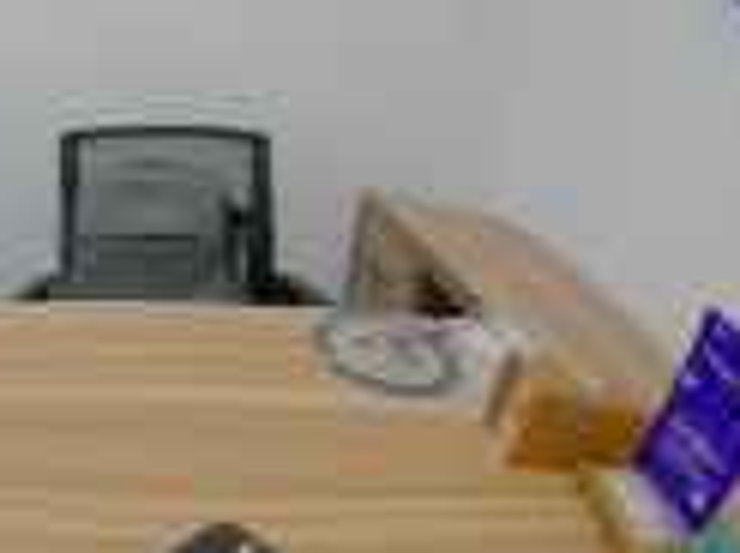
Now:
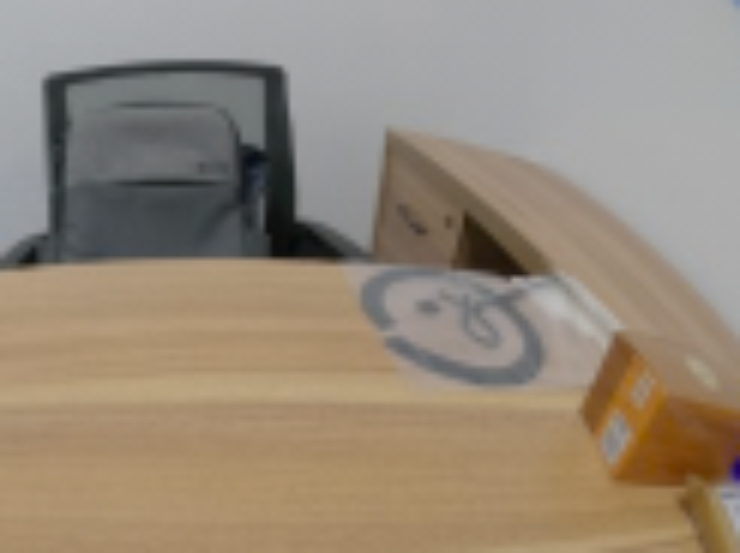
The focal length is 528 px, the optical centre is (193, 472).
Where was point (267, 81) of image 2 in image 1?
[254, 146]
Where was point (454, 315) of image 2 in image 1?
[385, 347]
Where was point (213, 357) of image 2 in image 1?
[196, 373]
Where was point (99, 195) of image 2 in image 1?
[104, 245]
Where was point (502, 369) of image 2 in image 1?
[420, 386]
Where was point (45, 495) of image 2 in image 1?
[74, 456]
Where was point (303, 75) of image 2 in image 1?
[286, 140]
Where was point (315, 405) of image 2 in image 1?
[269, 406]
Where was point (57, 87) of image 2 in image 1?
[70, 143]
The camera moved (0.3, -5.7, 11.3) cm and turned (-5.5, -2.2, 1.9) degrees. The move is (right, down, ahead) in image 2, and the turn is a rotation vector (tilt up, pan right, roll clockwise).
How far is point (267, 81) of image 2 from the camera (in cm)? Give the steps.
In image 1: (254, 146)
Lens distortion: too large to triangulate
Estimated depth ≈ 72.4 cm
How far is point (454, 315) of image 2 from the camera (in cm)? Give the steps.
In image 1: (385, 347)
Lens distortion: too large to triangulate
Estimated depth ≈ 37.4 cm
